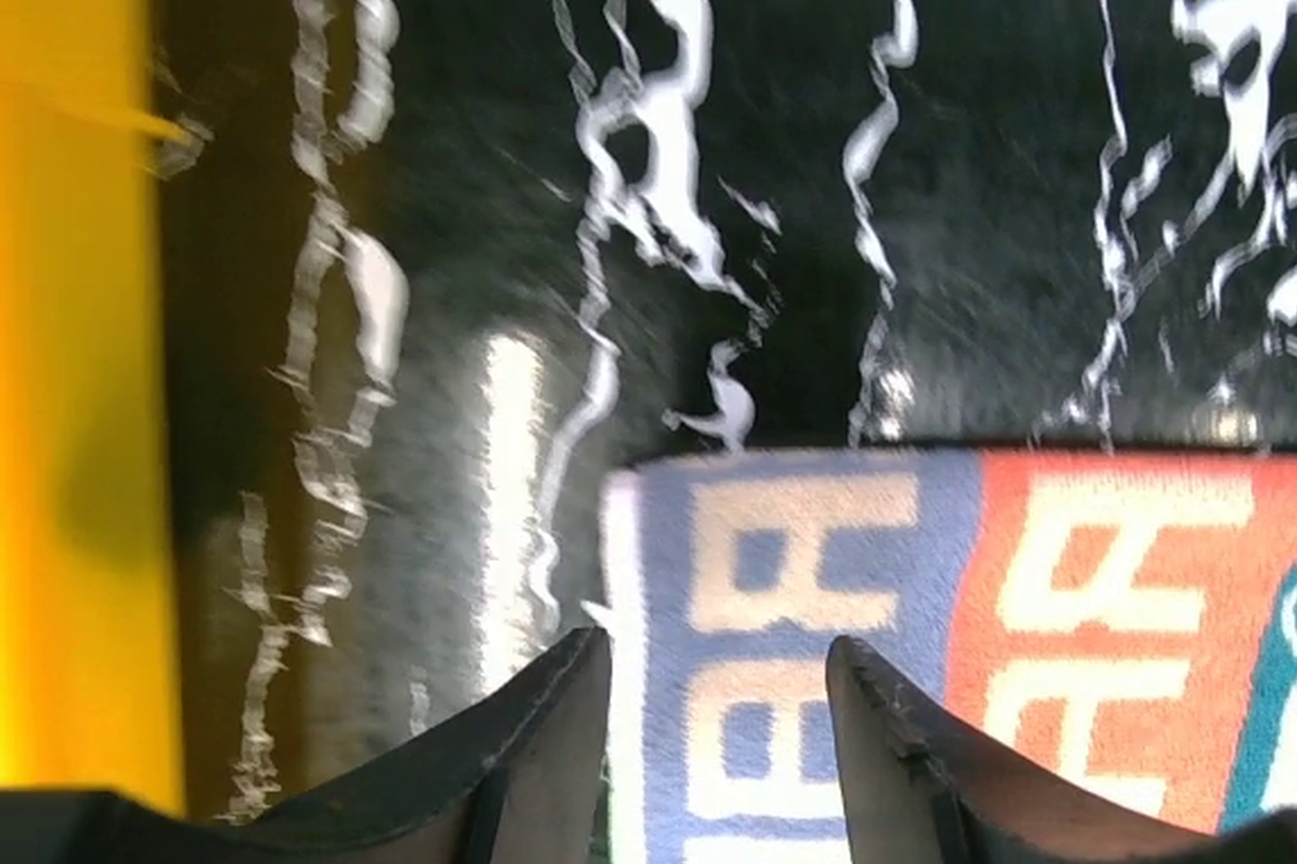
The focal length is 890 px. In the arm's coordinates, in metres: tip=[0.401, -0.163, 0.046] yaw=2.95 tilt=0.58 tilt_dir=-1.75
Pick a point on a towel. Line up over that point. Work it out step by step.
Towel: at (1211, 638)
Spot straight below the gripper: (719, 600)
Gap right in the image ≈ 0.099 m
Gap up in the image ≈ -0.004 m
Image right, in the arm's axes = (cos(yaw), sin(yaw)) = (cos(2.95), sin(2.95)) = (-0.982, 0.190)
Image up, in the arm's axes = (-sin(yaw), cos(yaw)) = (-0.190, -0.982)
Move = gap right × image right + gap up × image up = 0.099 × (-0.982, 0.190) + (-0.004) × (-0.190, -0.982) = (-0.096, 0.023) m
New position = tip + move = (0.401, -0.163) + (-0.096, 0.023) = (0.305, -0.140) m
Length of the move = √((-0.096)² + 0.023²) = 0.099 m
Lined up to begin with (within 0.02 m)? 0.099 ≥ 0.02, so no
